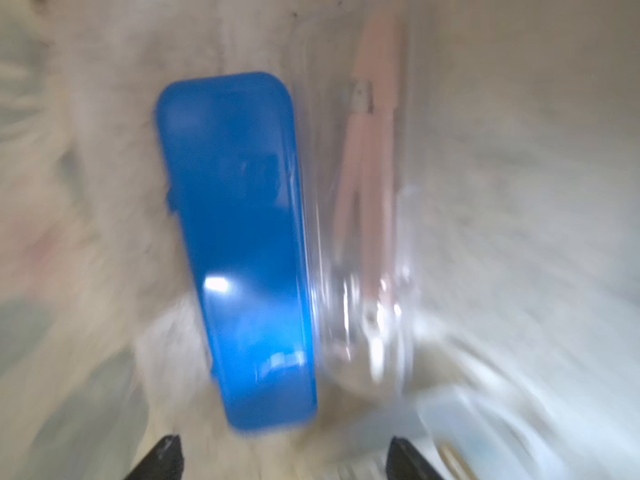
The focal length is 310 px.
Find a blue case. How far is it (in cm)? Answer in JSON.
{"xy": [223, 119], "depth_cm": 11.7}
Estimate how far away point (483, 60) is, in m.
0.10
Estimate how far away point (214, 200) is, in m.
0.13
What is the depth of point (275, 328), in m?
0.15
